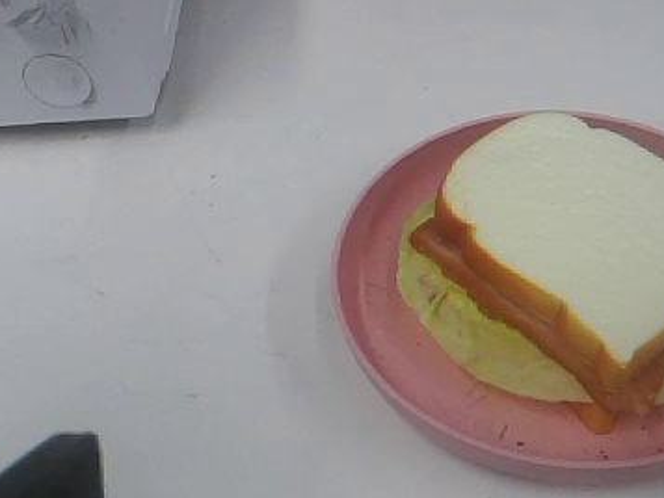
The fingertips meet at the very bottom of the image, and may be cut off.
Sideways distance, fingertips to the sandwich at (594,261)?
From here, 9.2 cm to the right.
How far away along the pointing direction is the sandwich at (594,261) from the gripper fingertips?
The sandwich at (594,261): 26.0 cm.
